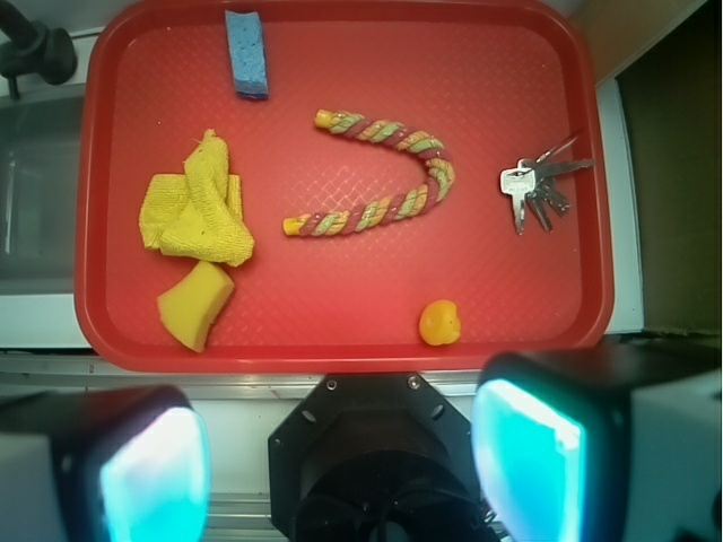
The actual distance between the yellow duck @ 440,324 and the point at 123,348 is close to 23 cm.
The distance between the lens and the yellow duck @ 440,324 is 26 cm.
From the viewpoint of this photo, the point at 199,164 is 26 cm away.
The distance between the lens and the point at 371,261 is 28 cm.
The estimated depth of the point at 689,55 from the camera is 23 cm.
The point at 70,330 sits 28 cm from the camera.
